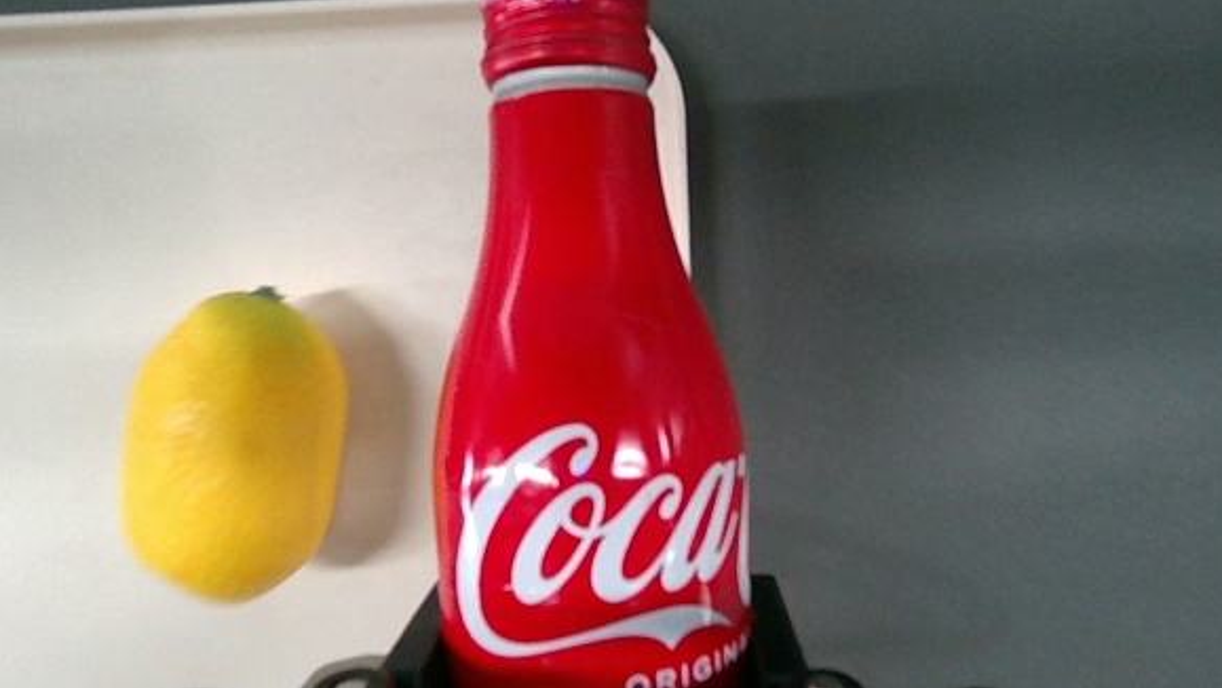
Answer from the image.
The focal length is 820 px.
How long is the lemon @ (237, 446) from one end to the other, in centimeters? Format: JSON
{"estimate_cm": 7.8}

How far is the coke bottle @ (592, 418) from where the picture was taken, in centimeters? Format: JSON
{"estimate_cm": 11.0}

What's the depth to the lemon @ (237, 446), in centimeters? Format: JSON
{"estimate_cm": 19.3}

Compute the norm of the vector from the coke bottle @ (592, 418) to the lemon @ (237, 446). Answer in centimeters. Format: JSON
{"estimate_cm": 12.4}

